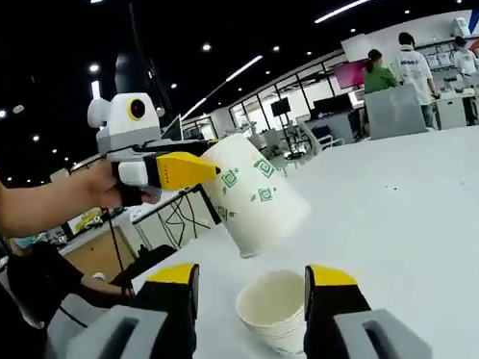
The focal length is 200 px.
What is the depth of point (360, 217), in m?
0.402
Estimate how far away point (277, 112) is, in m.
4.535
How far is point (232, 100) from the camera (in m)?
5.647
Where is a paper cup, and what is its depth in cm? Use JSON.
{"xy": [259, 205], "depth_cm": 13.6}
